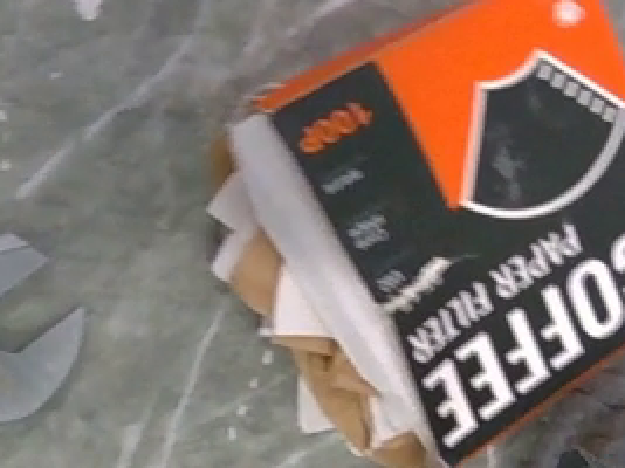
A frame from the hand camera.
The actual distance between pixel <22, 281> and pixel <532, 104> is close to 17.9 cm.
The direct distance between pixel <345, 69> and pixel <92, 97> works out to 8.5 cm.
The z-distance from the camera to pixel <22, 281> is 32.8 cm.
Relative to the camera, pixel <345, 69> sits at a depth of 33.0 cm.
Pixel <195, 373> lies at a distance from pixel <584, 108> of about 16.3 cm.
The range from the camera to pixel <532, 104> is 34.8 cm.
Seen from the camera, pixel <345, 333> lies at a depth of 33.1 cm.
